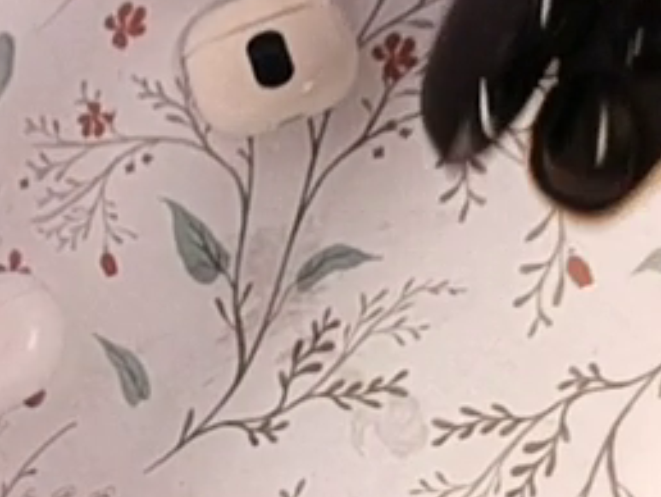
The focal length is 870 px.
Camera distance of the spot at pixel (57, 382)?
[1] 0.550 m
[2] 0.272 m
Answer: 2
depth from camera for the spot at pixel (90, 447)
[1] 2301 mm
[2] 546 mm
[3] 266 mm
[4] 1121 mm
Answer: 3
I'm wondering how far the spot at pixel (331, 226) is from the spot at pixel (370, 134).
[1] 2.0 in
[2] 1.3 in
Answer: 2
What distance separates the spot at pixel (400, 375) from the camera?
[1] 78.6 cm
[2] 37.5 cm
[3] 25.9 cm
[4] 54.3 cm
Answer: 3
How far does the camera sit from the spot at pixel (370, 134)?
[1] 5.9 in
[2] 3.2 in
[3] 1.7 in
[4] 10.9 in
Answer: 4
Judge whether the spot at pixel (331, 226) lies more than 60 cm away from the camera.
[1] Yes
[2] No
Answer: 2
